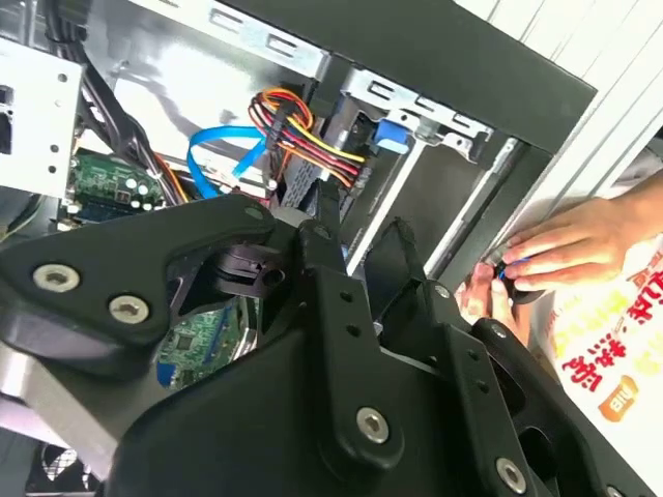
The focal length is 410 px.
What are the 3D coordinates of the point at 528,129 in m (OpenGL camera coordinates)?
(0.099, 0.058, -0.202)

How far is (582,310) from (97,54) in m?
0.759

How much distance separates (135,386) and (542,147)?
0.213 meters

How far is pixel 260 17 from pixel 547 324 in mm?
686

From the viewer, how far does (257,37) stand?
0.157 m

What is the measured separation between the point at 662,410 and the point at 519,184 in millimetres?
569

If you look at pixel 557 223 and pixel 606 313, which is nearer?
pixel 557 223

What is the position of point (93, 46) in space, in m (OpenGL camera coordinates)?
(-0.138, 0.117, -0.238)

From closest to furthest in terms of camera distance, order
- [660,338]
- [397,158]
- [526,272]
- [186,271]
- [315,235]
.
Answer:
[186,271] < [315,235] < [397,158] < [526,272] < [660,338]

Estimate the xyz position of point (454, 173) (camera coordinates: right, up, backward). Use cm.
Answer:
(8.1, 4.8, -26.7)

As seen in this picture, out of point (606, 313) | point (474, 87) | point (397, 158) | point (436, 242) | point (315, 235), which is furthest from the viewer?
point (606, 313)

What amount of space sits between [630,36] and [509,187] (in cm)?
28.9

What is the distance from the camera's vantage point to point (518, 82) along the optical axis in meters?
0.187

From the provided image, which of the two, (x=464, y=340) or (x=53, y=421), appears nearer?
(x=53, y=421)

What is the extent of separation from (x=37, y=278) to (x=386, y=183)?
18.4 centimetres

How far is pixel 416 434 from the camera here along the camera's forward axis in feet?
0.239

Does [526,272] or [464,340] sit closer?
[464,340]

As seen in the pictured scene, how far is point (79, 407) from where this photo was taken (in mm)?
60

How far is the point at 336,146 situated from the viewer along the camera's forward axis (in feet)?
0.697

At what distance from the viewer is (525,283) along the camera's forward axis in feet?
1.485

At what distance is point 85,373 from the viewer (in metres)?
0.064

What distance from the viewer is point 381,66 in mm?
171

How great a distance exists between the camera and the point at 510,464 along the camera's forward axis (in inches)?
2.62
